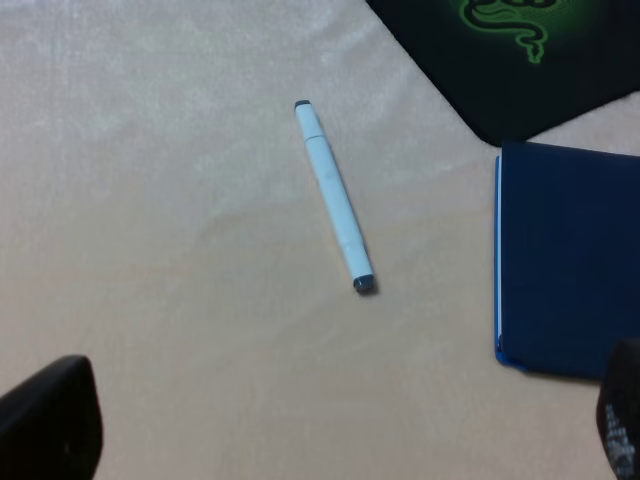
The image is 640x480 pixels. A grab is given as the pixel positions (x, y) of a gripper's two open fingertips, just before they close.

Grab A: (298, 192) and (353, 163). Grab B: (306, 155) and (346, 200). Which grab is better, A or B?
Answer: A

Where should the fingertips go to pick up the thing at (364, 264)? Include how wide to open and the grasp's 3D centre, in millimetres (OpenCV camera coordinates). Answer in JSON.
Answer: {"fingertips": [[303, 195], [356, 183]], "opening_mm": 38, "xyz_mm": [8, -32, 416]}

